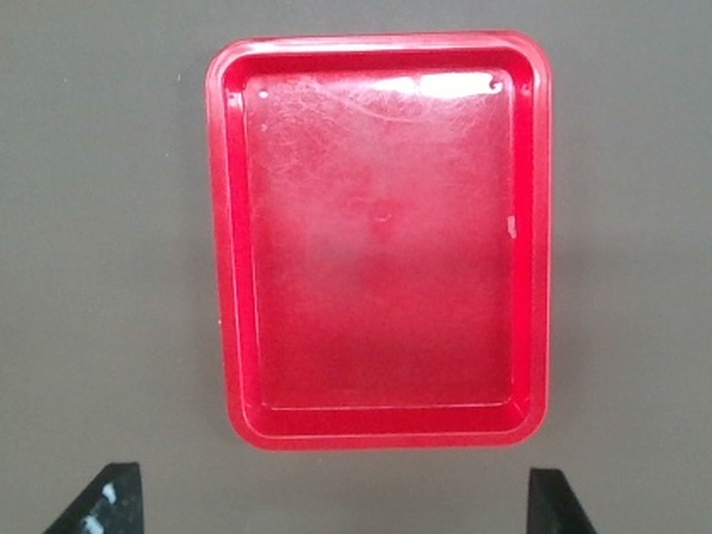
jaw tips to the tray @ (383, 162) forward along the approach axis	385 mm
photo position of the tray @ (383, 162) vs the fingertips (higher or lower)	Higher
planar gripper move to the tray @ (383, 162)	Right: 13 mm, up: 81 mm
